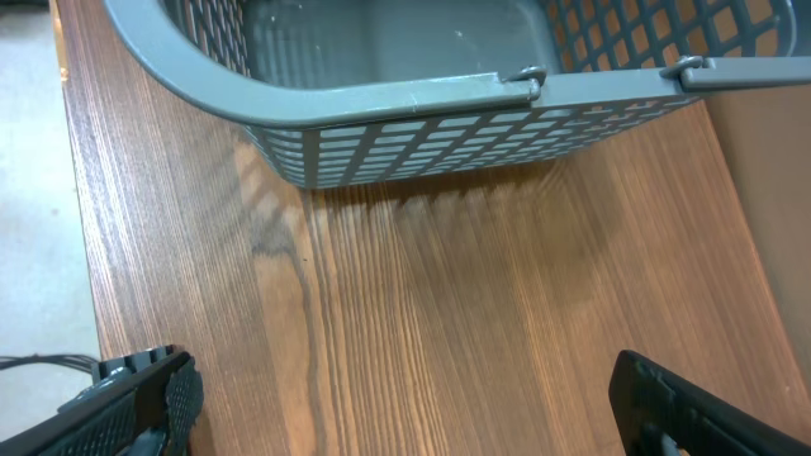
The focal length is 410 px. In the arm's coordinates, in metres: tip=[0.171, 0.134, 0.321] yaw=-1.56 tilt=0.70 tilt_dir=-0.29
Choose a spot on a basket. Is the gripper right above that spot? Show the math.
Basket: pixel (378, 90)
Where the gripper would land: (325, 328)
Offset right in the picture ≈ 0.002 m
Offset up in the picture ≈ 0.106 m
Picture right, in the arm's axes = (cos(yaw), sin(yaw)) = (cos(-1.56), sin(-1.56)) = (0.011, -1.000)
Picture up, in the arm's axes = (-sin(yaw), cos(yaw)) = (1.000, 0.011)
Move = offset right × picture right + offset up × picture up = 0.002 × (0.011, -1.000) + 0.106 × (1.000, 0.011) = (0.106, -0.001) m
Goal = tip + move = (0.171, 0.134) + (0.106, -0.001) = (0.277, 0.133) m
Distance to move = √(0.106² + (-0.001)²) = 0.106 m
Lined up (within 0.02 m)? 0.106 ≥ 0.02, so no
